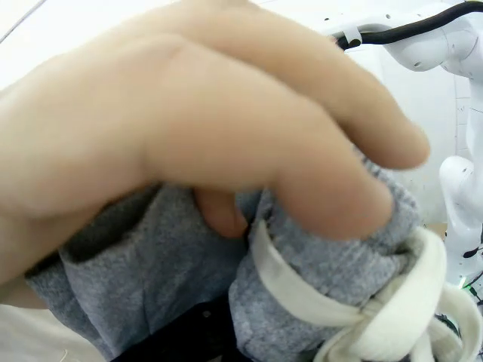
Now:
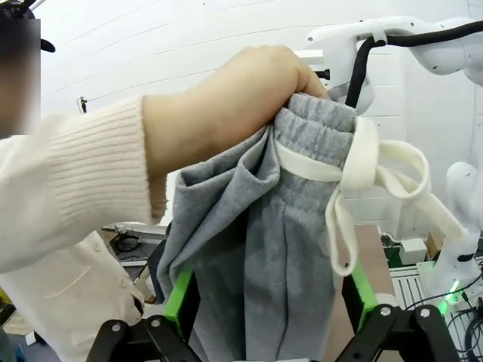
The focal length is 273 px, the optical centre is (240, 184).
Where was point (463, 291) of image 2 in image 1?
[471, 286]
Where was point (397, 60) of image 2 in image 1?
[371, 55]
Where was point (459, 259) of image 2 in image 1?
[464, 255]
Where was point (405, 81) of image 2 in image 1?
[382, 75]
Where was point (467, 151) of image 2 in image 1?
[452, 137]
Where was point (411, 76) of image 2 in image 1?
[387, 69]
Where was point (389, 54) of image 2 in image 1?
[363, 50]
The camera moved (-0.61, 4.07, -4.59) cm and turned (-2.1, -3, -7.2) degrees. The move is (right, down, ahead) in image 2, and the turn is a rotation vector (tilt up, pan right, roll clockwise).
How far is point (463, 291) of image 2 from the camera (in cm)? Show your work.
Same point in image 1: (471, 286)
Lens distortion: too large to triangulate
Estimated depth ≈ 56.1 cm
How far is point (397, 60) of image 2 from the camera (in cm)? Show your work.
Same point in image 1: (371, 55)
Lens distortion: too large to triangulate
Estimated depth ≈ 130.8 cm
